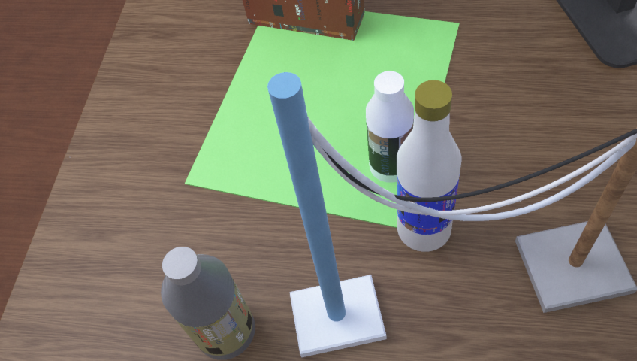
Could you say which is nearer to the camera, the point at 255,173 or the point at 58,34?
the point at 255,173

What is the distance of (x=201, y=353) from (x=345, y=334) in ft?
0.504

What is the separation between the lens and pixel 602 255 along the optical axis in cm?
66.1

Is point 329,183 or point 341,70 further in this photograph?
point 341,70

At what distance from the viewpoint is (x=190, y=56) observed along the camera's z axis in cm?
89.9

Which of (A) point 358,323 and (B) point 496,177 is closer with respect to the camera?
(A) point 358,323

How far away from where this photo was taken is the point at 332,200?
2.448 feet

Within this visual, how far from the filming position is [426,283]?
681mm

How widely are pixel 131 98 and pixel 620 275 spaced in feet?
2.096

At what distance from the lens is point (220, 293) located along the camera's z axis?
0.565 meters

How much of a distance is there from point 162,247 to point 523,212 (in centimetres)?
41.0

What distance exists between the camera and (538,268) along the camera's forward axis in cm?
66.1

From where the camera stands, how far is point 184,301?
55.3 cm

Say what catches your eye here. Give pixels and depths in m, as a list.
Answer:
- bottle [206,303]: 0.558 m

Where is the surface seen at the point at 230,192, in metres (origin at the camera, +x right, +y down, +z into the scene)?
(-0.105, 0.015, 0.767)

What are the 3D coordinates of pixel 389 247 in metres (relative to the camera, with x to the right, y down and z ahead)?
(0.079, 0.075, 0.708)

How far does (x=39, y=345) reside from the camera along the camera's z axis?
69.0cm

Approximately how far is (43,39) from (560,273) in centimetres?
180.3
